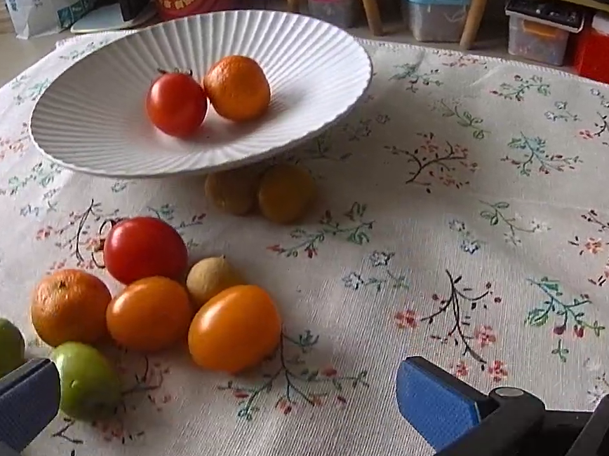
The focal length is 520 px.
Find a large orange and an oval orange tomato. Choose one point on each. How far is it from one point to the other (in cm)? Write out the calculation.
Large orange: pixel (238, 88), depth ≈ 29.7 cm
Oval orange tomato: pixel (238, 326), depth ≈ 18.8 cm
Offset in the image plane ≈ 12.0 cm
Depth offset = 29.7 - 18.8 = 10.9 cm
Distance = √(offset in the image plane² + depth offset²) = √(12.0² + 10.9²) = 16.2 cm
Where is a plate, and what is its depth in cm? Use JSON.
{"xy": [90, 123], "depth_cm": 31.4}
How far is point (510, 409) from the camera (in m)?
0.080
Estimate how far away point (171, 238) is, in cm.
22.6
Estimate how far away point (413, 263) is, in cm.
22.6
